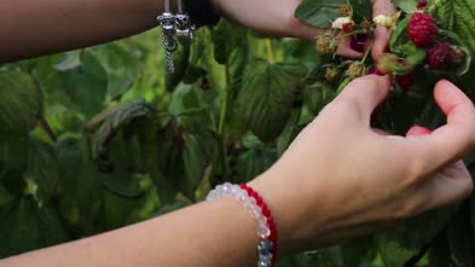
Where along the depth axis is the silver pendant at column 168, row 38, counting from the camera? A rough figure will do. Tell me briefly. Looks like 43 inches.
